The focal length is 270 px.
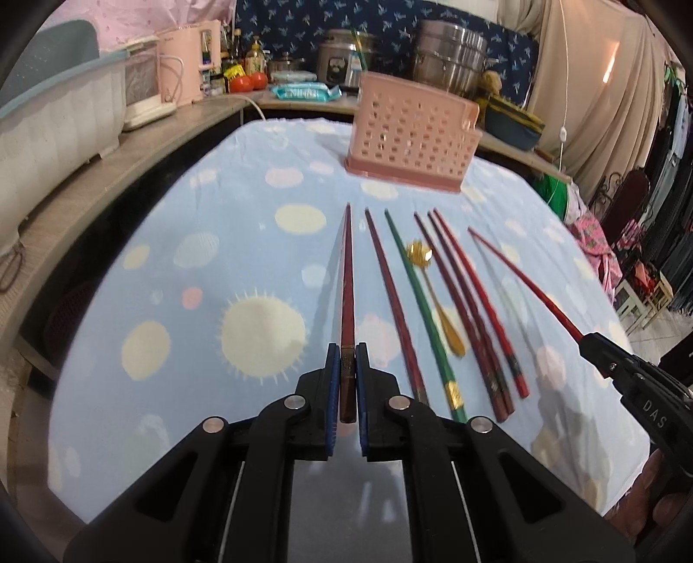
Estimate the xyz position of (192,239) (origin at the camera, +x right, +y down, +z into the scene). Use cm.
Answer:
(-14.9, -4.0, 22.4)

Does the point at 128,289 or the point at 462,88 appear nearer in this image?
the point at 128,289

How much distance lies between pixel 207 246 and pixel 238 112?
1.564ft

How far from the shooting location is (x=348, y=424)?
0.474 ft

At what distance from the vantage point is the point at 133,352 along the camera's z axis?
0.467ft

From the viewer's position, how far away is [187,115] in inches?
15.89

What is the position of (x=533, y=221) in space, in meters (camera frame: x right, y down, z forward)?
(0.327, -0.105, 0.375)

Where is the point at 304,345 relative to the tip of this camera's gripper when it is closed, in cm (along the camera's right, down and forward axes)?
(-2.9, 0.9, 4.5)

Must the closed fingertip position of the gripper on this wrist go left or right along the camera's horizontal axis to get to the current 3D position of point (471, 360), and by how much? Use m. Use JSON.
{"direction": "right", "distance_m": 0.096}

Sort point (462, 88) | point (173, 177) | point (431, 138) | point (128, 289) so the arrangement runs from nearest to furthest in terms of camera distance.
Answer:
point (128, 289) < point (431, 138) < point (173, 177) < point (462, 88)

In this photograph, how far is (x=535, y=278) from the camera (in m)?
0.267

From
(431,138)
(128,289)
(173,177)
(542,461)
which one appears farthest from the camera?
(173,177)

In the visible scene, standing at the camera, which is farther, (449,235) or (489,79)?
(489,79)

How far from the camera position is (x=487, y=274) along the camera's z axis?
254mm

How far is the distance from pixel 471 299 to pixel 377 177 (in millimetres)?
214

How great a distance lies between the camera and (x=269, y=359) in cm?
16.4

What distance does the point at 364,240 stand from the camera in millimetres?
257

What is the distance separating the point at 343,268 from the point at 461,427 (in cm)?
17.3

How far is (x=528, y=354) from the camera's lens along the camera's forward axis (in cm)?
19.4

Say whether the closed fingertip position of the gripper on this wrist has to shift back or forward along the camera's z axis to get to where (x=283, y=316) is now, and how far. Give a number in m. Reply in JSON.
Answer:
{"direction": "forward", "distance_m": 0.057}

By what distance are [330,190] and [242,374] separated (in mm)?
232

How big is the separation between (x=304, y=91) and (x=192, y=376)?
0.765 meters

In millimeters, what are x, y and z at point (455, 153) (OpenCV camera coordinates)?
(159, -187, 335)

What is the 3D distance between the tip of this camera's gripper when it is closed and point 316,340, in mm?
53

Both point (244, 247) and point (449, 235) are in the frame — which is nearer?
point (244, 247)

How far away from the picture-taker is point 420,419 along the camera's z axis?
64 millimetres

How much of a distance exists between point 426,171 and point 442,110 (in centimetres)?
9.5
